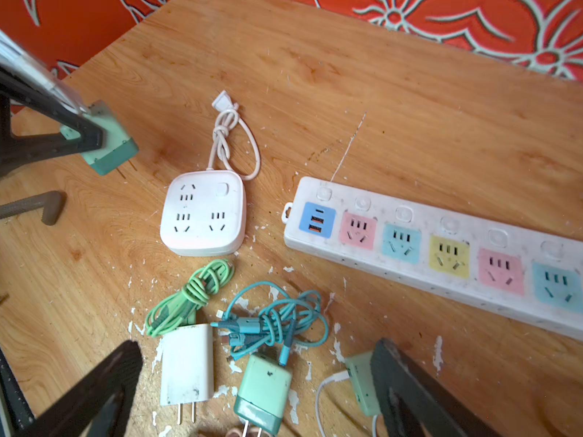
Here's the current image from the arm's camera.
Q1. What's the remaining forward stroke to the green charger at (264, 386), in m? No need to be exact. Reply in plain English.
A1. The forward offset of the green charger at (264, 386) from the gripper's fingertips along the tool axis is 0.06 meters.

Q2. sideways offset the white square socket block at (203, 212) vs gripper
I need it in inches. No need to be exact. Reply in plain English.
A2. The side offset from the fingertips to the white square socket block at (203, 212) works out to 2 inches to the left.

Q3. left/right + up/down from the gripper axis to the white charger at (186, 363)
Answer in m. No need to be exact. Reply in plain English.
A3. To line the gripper up with the white charger at (186, 363) in its own frame, it should move 0.06 meters to the left and 0.13 meters down.

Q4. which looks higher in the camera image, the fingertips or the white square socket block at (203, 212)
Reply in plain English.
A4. In the camera image, the white square socket block at (203, 212) appears higher than the fingertips.

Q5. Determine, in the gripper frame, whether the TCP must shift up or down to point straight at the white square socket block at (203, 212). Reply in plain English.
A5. For pointing at the white square socket block at (203, 212), the required vertical shift in the gripper's frame is down.

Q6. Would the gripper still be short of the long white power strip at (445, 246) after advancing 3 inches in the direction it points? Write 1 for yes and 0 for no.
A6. 1

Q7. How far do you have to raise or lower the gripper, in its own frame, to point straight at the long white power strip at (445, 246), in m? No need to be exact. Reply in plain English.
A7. The gripper's vertical error to the long white power strip at (445, 246), expressed in its own frame, is 0.05 meters down.

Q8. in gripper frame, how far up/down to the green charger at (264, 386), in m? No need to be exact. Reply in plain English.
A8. The gripper's vertical error to the green charger at (264, 386), expressed in its own frame, is 0.13 meters down.

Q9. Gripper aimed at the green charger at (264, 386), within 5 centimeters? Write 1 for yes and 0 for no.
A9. 0

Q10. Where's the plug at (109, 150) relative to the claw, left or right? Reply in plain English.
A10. From the hand's current position, the plug at (109, 150) is to the left.

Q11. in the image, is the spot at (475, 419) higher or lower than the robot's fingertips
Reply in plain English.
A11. The spot at (475, 419) is lower in the image.

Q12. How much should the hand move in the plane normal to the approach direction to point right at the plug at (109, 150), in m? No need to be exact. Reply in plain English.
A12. Aligning the claw with the plug at (109, 150) in the gripper's own frame takes 0.12 meters to the left and 0.04 meters up.

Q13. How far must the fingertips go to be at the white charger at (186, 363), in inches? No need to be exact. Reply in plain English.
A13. From the fingertips, the distance to the white charger at (186, 363) comes to 7 inches.

